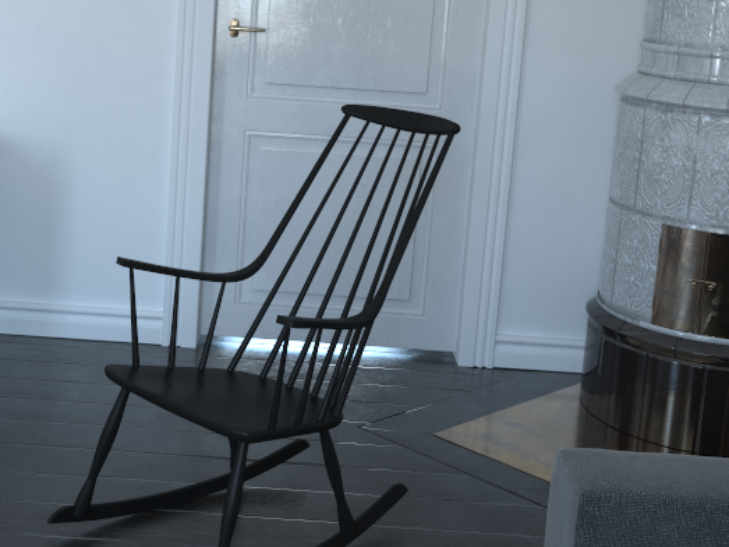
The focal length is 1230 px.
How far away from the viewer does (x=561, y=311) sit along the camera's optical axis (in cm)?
439

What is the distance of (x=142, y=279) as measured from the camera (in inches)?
169

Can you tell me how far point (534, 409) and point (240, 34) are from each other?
158cm

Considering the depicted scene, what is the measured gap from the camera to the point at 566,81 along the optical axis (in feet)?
13.7

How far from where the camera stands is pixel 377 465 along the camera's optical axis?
137 inches

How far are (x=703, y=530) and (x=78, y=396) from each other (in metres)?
2.13

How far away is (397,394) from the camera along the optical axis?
4.06m

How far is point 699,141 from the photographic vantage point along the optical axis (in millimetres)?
3613

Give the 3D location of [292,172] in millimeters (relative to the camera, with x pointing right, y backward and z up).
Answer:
(-254, -4279, 354)

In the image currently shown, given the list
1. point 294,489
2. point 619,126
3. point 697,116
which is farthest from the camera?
point 619,126

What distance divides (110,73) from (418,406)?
4.98ft

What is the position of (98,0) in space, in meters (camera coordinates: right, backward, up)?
(-0.90, -4.05, 0.92)

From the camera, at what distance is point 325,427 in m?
2.81

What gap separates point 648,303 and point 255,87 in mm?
1490

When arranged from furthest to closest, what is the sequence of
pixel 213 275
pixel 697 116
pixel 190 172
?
pixel 190 172
pixel 697 116
pixel 213 275

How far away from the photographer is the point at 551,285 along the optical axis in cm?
437

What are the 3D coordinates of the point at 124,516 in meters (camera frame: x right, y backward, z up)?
(-0.59, -3.04, -0.59)

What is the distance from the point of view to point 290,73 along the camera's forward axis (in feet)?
13.7

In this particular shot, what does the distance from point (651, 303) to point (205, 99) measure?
1590 millimetres

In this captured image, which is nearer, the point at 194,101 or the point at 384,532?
the point at 384,532

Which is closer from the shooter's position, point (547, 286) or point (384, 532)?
point (384, 532)

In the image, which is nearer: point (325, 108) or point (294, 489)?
point (294, 489)

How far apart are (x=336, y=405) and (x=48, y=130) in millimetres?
1812
